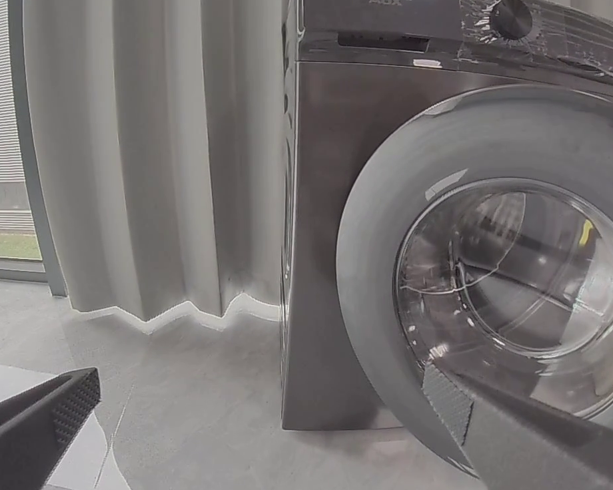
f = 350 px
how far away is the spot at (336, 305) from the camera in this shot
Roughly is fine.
56 cm
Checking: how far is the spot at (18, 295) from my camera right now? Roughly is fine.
101 cm
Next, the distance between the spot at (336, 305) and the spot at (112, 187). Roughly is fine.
65 cm
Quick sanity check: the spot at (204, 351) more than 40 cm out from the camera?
Yes
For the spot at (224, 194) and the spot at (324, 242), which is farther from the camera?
The spot at (224, 194)
